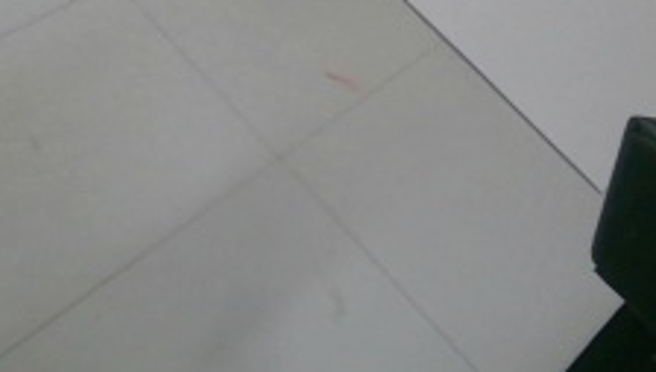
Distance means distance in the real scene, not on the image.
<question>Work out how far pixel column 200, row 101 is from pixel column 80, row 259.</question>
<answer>6.8 centimeters</answer>
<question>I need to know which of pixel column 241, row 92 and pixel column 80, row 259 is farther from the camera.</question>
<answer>pixel column 241, row 92</answer>
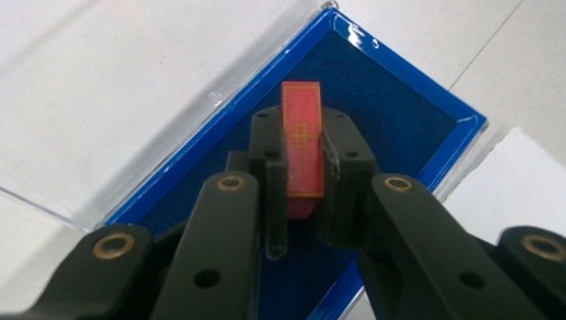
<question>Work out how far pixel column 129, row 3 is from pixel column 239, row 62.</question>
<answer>6.5 centimeters</answer>
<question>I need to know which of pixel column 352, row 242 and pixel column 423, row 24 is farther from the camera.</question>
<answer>pixel column 423, row 24</answer>
